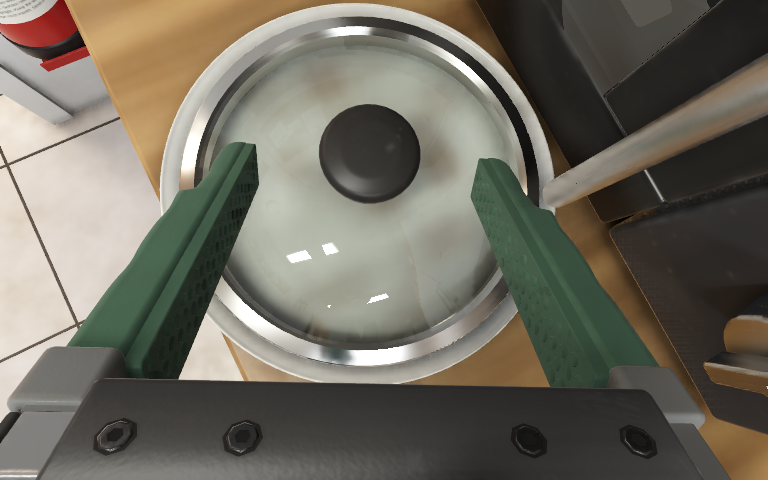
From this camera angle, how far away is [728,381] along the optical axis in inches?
6.10

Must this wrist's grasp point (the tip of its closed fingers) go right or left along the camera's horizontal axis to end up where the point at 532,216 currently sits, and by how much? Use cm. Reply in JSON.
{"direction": "right", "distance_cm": 4.9}

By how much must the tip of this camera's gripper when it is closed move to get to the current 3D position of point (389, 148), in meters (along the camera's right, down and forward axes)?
(0.008, -0.010, 0.008)

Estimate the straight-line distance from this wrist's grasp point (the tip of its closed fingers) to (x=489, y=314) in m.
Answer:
0.099

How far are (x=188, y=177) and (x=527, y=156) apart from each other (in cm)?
16.9

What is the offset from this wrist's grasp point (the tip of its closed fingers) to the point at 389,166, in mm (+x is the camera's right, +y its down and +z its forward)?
(8, -3, 7)

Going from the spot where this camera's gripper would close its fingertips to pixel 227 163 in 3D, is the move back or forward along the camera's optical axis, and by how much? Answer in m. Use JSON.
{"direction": "back", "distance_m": 0.025}

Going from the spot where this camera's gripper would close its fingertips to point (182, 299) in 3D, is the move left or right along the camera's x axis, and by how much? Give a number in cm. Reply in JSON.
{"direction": "left", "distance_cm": 3.6}

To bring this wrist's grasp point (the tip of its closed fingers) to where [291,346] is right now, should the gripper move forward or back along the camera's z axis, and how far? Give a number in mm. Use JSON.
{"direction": "forward", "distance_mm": 39}

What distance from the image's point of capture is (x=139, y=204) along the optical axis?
1.113m

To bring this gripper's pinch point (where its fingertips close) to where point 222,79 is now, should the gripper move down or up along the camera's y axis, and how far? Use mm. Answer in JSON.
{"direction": "up", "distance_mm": 54}

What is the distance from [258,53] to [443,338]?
0.169 metres

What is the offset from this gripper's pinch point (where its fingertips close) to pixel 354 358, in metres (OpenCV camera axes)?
(-0.008, 0.081, 0.041)

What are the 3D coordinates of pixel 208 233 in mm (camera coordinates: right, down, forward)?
(-43, -2, 110)

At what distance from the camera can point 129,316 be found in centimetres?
8.3

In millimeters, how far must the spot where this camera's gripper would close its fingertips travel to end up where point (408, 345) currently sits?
88

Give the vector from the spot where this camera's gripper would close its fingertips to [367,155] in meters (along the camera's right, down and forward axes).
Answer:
(-0.001, -0.007, 0.007)

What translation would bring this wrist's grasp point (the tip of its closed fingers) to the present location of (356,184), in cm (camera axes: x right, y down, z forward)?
(-0.5, 0.4, 0.6)

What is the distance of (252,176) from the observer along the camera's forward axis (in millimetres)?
152

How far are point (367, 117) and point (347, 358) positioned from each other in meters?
0.109
